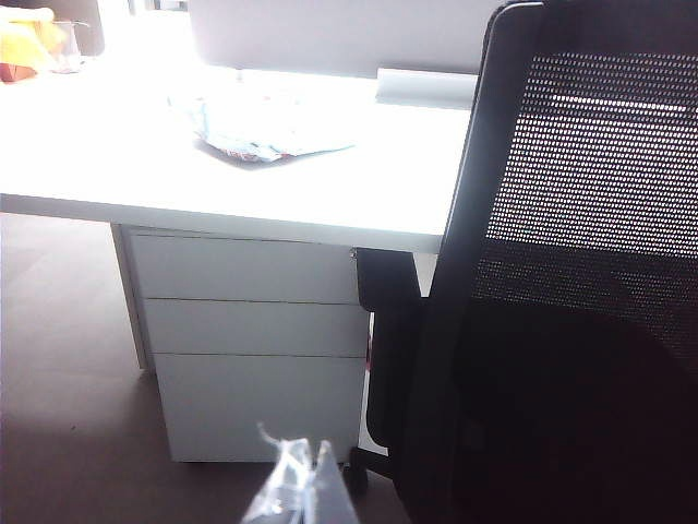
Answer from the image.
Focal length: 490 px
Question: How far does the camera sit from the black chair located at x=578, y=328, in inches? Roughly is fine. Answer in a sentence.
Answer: From the lens, the black chair located at x=578, y=328 is about 19 in away.

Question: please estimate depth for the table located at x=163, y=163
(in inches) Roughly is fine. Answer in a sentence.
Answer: By my estimate, the table located at x=163, y=163 is 26 in from the camera.

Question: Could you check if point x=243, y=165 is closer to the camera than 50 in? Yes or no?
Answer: Yes.

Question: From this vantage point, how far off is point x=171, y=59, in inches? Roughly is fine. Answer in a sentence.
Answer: The camera depth at point x=171, y=59 is 50 in.

